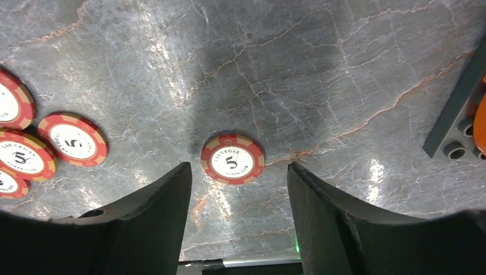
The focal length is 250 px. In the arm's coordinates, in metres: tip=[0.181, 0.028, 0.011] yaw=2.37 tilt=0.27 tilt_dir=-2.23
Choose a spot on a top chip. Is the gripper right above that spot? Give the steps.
Top chip: at (17, 104)
Where the gripper would land: (239, 160)
Gap right in the picture ≈ -0.120 m
Gap up in the picture ≈ 0.039 m
Picture right, in the arm's axes = (cos(yaw), sin(yaw)) = (cos(2.37), sin(2.37)) = (-0.717, 0.697)
Picture up, in the arm's axes = (-sin(yaw), cos(yaw)) = (-0.697, -0.717)
Move = gap right × picture right + gap up × picture up = -0.120 × (-0.717, 0.697) + 0.039 × (-0.697, -0.717) = (0.059, -0.112) m
Target = tip + move = (0.181, 0.028) + (0.059, -0.112) = (0.240, -0.084) m
Distance to move = √(0.059² + (-0.112)²) = 0.127 m
Lined up (within 0.02 m)? 0.127 ≥ 0.02, so no
